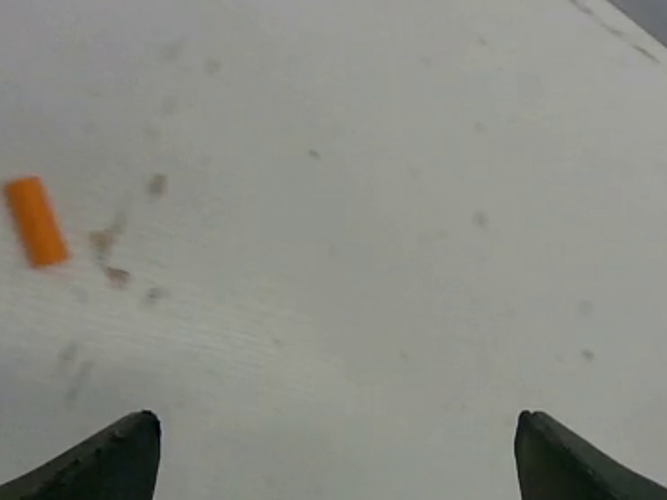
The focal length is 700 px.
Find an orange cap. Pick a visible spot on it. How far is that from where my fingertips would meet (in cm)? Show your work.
Where the fingertips would meet: pixel (346, 421), depth ≈ 14.8 cm
Orange cap: pixel (27, 202), depth ≈ 23.9 cm
Forward = object depth − fingertip depth = 23.9 − 14.8 = 9.1 cm
Right of the fingertips ≈ -11.5 cm
Down from the fingertips ≈ -6.0 cm
Total distance = √(forward² + right² + down²) = √(9.1² + (-11.5)² + (-6.0)²) = 15.8 cm
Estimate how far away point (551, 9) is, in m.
0.386
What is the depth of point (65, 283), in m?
0.250
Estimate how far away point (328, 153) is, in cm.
30.9
